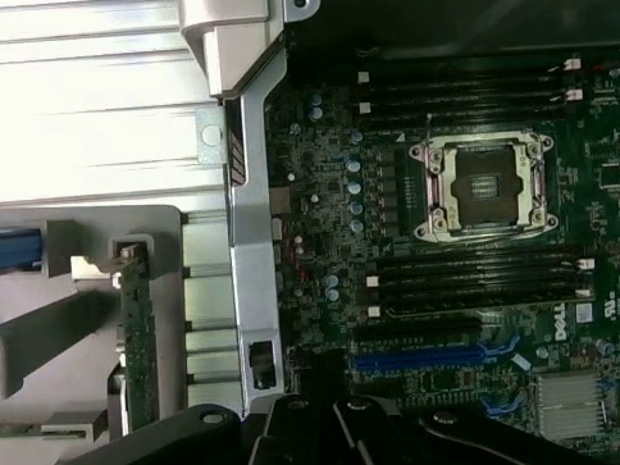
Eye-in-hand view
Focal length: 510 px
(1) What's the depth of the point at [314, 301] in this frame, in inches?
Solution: Around 13.8 inches.
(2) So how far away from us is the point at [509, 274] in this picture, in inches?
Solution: Around 14.0 inches.
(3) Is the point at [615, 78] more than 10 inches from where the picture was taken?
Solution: Yes.
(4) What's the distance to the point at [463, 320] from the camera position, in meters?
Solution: Around 0.356 meters.
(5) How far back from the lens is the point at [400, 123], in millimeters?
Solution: Around 346 millimeters.
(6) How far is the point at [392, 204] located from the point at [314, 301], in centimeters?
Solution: Around 8.6 centimeters.
